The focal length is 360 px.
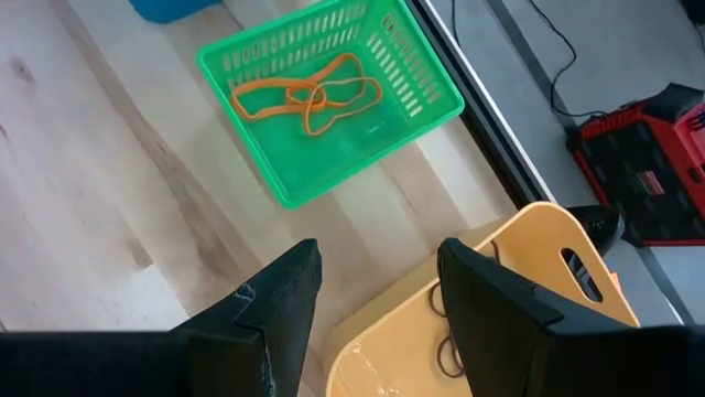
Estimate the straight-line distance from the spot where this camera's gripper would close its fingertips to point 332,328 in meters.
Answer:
0.18

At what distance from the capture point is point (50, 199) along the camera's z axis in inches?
9.01

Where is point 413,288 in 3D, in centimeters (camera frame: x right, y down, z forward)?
(3.8, 5.7, 21.8)

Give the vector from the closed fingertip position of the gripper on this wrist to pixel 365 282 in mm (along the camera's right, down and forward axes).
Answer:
(1, 49, 167)

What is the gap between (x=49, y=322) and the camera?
21.9 centimetres

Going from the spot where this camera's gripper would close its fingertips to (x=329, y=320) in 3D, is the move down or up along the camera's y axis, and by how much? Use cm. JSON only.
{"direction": "down", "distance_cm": 7.4}

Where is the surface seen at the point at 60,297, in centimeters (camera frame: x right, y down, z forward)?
(-18.2, 6.4, 22.2)

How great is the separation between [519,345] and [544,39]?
177.8 centimetres

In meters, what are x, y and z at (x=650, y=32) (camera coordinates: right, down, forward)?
(1.432, -0.772, 1.695)

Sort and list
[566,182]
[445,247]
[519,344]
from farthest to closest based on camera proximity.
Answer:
[566,182] > [445,247] > [519,344]

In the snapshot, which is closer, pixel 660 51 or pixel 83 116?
pixel 83 116

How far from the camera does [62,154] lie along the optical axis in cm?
23.5

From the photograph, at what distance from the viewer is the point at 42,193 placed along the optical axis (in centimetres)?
22.8

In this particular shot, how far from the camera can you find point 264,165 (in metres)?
0.21

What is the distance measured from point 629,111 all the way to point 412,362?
134.1 cm

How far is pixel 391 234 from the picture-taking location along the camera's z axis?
11.36 inches

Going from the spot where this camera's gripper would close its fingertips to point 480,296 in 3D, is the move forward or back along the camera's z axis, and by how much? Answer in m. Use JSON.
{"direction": "back", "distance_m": 0.030}

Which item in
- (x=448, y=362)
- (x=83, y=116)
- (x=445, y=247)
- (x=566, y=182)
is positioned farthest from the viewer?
(x=566, y=182)

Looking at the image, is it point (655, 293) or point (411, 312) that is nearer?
point (411, 312)

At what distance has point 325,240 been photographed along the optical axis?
0.897 ft

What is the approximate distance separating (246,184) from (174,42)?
120mm

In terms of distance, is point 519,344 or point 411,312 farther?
point 411,312

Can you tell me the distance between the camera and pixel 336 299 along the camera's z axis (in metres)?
0.27

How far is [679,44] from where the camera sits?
1.73m

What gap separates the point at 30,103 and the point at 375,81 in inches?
9.50

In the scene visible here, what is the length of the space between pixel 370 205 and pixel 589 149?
4.552 feet

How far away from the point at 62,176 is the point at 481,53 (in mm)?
1466
